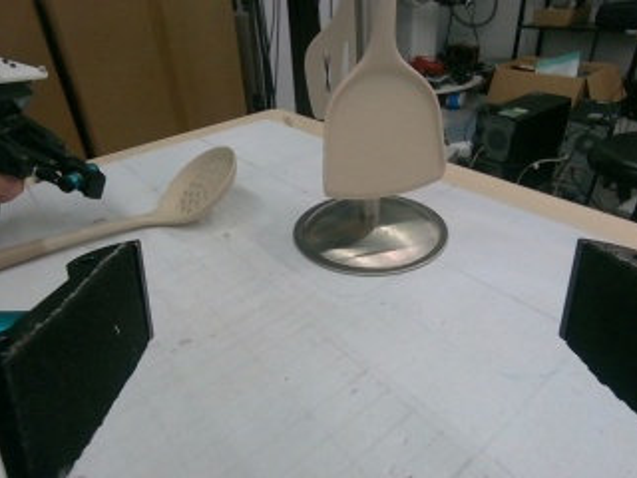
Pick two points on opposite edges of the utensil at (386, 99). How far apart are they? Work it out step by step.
Real size ≈ 7.7 cm
Edge pixels: (331, 99), (436, 99)
Apparent size = 436 − 331 = 105 px
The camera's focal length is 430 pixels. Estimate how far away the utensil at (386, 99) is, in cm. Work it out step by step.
Depth = focal length × real size ÷ apparent size = 430 × 7.7 ÷ 105 = 31.5 cm
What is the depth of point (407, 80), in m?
0.307
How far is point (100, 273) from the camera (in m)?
0.074
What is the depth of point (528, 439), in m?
0.234
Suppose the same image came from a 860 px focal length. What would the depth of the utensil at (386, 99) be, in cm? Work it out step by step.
Depth = focal length × real size ÷ apparent size = 860 × 7.7 ÷ 105 = 63.1 cm
